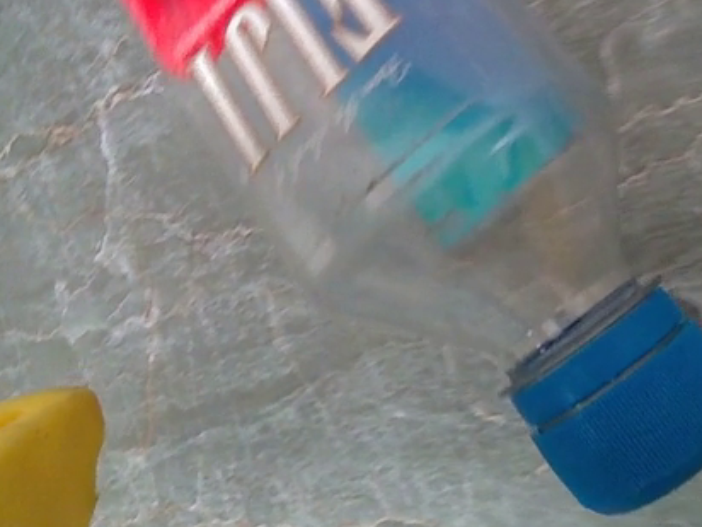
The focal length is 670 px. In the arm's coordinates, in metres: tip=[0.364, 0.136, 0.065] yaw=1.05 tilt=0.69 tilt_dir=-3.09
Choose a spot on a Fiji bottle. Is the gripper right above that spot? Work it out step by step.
Fiji bottle: pixel (365, 110)
Going straight down, the gripper lands at: (518, 368)
Gap right in the image ≈ -0.006 m
Gap up in the image ≈ 0.044 m
Image right, in the arm's axes = (cos(yaw), sin(yaw)) = (cos(1.05), sin(1.05)) = (0.498, 0.867)
Image up, in the arm's axes = (-sin(yaw), cos(yaw)) = (-0.867, 0.498)
Move = gap right × image right + gap up × image up = -0.006 × (0.498, 0.867) + 0.044 × (-0.867, 0.498) = (-0.041, 0.017) m
Goal = tip + move = (0.364, 0.136) + (-0.041, 0.017) = (0.323, 0.153) m
Distance to move = √((-0.041)² + 0.017²) = 0.044 m
Lined up (within 0.02 m)? 0.044 ≥ 0.02, so no
